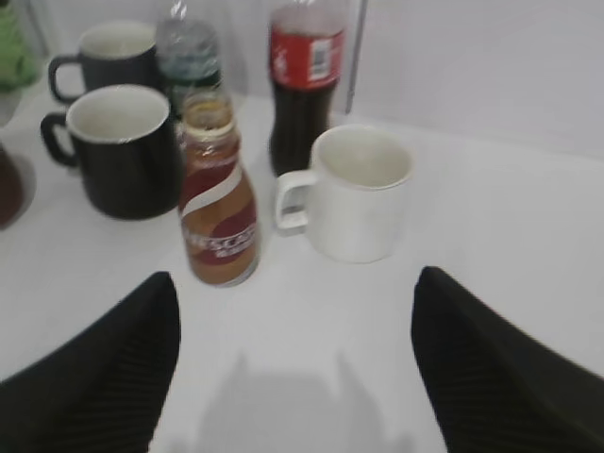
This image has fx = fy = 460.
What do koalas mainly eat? Koalas mainly eat eucalyptus leaves.
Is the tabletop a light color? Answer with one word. Yes
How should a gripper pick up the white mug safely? Grip it gently by the handle or around its sides and keep it upright.
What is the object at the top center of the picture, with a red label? A bottle of dark soda
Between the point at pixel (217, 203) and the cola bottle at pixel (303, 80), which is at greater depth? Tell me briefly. Farther: the cola bottle
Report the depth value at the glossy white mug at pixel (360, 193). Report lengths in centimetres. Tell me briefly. It's about 31.4 cm away.
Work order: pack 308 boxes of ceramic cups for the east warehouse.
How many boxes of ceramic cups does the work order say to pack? 308 boxes
